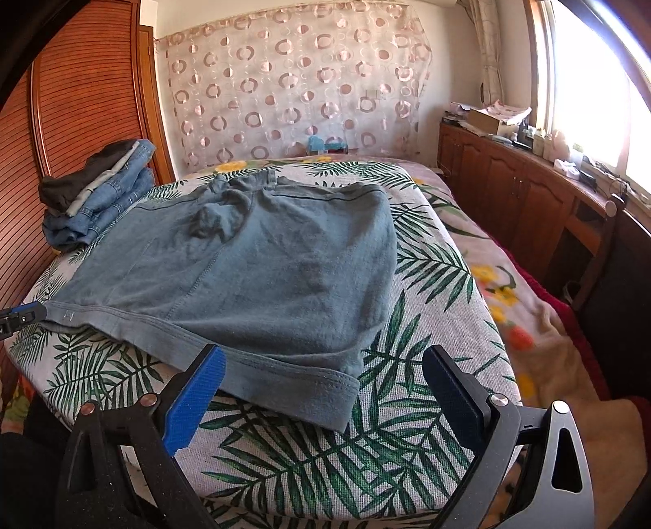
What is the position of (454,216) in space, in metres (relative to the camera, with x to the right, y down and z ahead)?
(0.423, -0.164, 0.764)

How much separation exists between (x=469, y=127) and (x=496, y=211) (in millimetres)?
674

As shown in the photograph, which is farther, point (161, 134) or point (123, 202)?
point (161, 134)

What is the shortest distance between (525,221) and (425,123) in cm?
127.5

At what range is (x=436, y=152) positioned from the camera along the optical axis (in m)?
1.99

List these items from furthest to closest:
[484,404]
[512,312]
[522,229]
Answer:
[522,229], [512,312], [484,404]

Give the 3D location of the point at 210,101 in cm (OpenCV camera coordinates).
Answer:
(-97.5, -142.1, 172.5)

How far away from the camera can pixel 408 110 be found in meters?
1.76

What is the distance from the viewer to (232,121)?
6.102 feet

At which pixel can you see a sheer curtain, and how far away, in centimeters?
(293,93), 173.6 centimeters

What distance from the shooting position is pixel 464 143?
150.5cm

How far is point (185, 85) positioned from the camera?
1.60 meters

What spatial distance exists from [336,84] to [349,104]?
0.20m

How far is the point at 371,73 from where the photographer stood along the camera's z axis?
1.60 m

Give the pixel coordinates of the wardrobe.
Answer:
(82, 102)

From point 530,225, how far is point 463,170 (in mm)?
771

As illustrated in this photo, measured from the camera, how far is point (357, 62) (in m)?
1.55

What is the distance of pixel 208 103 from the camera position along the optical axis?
5.682 feet

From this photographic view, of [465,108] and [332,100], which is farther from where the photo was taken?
[332,100]
